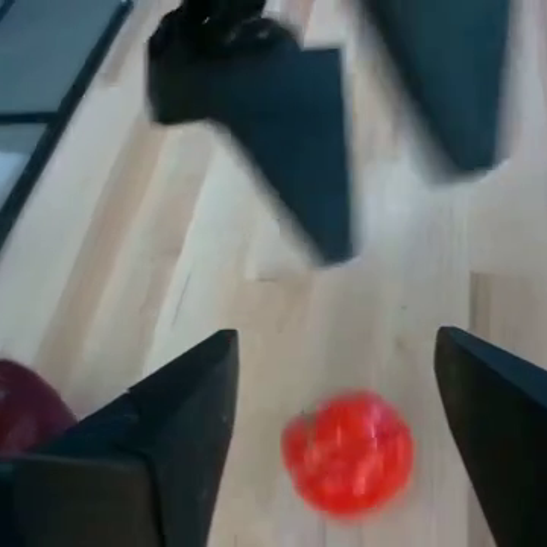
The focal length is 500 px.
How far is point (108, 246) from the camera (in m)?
0.334
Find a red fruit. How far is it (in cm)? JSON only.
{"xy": [347, 453], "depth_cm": 18.9}
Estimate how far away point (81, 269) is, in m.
0.328
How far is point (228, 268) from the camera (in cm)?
30.6
